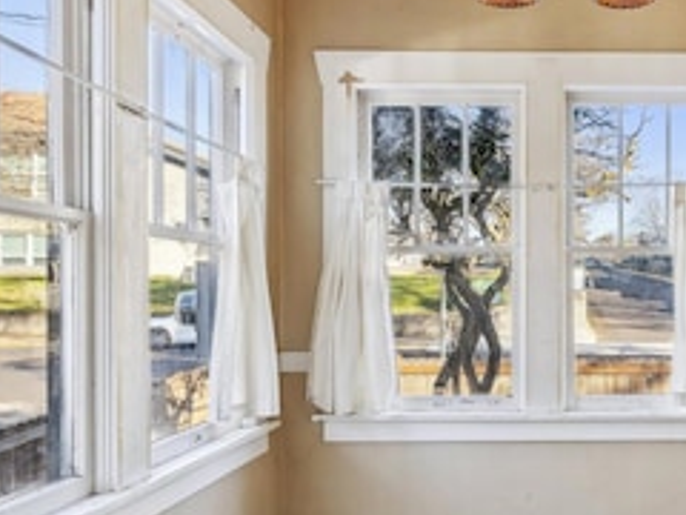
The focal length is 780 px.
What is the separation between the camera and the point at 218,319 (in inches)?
124

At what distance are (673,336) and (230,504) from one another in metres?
2.07

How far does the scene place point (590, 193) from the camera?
3590mm

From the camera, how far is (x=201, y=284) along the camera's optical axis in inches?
124

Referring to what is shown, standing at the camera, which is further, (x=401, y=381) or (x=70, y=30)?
(x=401, y=381)

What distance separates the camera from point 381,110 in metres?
3.85

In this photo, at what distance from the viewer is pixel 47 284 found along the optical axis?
90.1 inches

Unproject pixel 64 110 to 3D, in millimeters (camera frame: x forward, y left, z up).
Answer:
(2366, 701, 390)

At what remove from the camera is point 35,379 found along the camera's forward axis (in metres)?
2.25

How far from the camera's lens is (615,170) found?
3.57m

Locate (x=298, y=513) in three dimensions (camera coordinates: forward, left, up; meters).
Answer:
(3.79, 0.17, -1.20)

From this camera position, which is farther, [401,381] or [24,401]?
[401,381]

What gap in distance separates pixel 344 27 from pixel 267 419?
182cm

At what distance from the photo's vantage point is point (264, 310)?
129 inches

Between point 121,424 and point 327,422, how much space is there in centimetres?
147

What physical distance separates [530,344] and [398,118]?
125 centimetres

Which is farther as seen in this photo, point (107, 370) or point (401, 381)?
point (401, 381)

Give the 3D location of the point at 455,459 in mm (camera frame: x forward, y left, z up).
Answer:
(3608, -542, -941)

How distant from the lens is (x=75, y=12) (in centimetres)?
239

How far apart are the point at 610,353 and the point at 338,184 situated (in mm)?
1503

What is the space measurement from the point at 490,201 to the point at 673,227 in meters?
0.88
